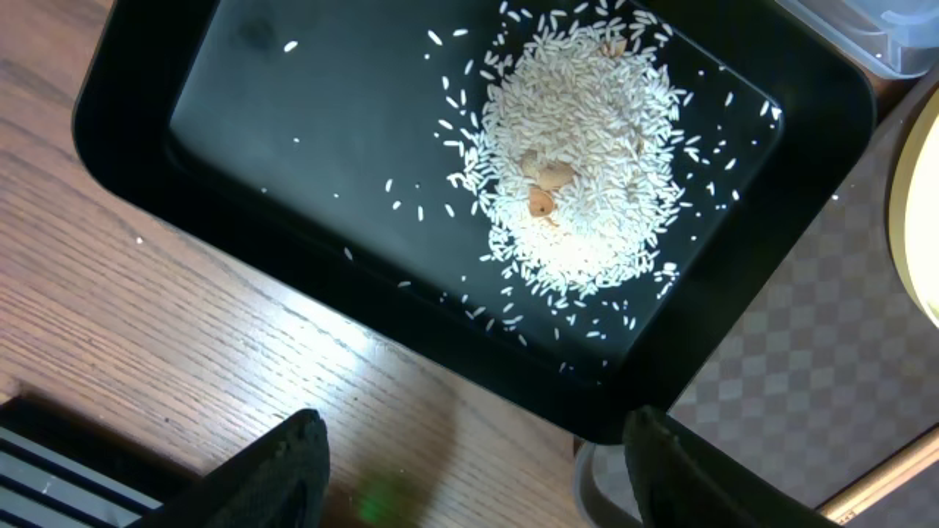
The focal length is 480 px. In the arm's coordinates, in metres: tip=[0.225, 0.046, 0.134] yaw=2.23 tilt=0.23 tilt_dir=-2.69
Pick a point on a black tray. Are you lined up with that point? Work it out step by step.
Black tray: at (191, 151)
Where the gripper would land: (457, 266)
Error right in the image ≈ -0.122 m
Error up in the image ≈ 0.054 m
Image right, in the arm's axes = (cos(yaw), sin(yaw)) = (cos(2.23), sin(2.23)) = (-0.612, 0.790)
Image up, in the arm's axes = (-sin(yaw), cos(yaw)) = (-0.790, -0.612)
Move = error right · image right + error up · image up = -0.122 · (-0.612, 0.790) + 0.054 · (-0.790, -0.612) = (0.032, -0.129) m
Target = tip + move = (0.225, 0.046) + (0.032, -0.129) = (0.257, -0.083) m
Length of the move = √(0.032² + (-0.129)²) = 0.133 m
Lined up (within 0.02 m)? 0.133 ≥ 0.02, so no
